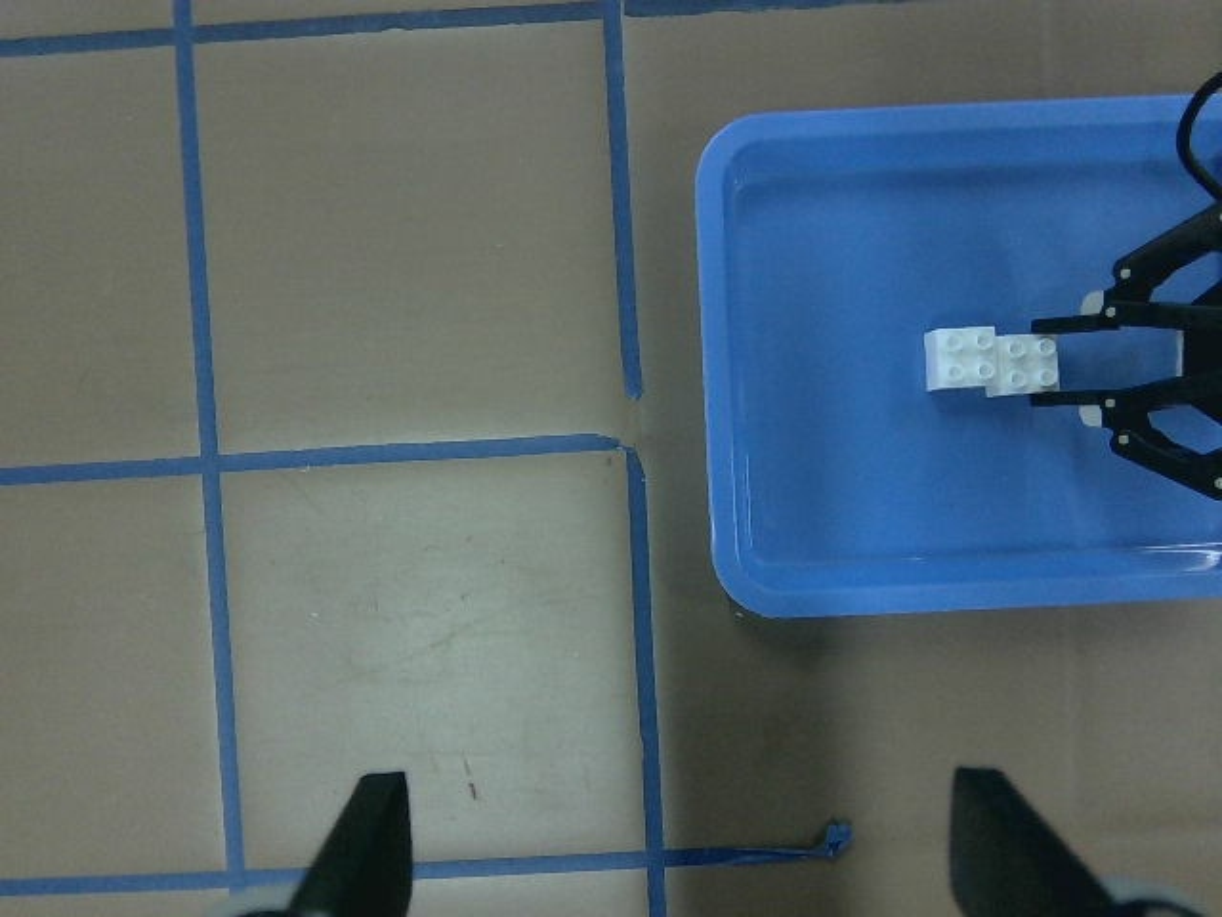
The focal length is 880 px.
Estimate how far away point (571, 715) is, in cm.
50.7
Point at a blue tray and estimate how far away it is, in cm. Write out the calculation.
Position in the image: (871, 495)
Endpoints: (948, 108), (970, 606)
Apparent size = sqrt((970 - 948)^2 + (606 - 108)^2) = 498 px
Physical size: about 26.3 cm
Depth = focal length * physical size / apparent size = 880 * 26.3 / 498 = 46.5 cm
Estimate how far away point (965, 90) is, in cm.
49.5
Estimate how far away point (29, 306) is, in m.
0.506
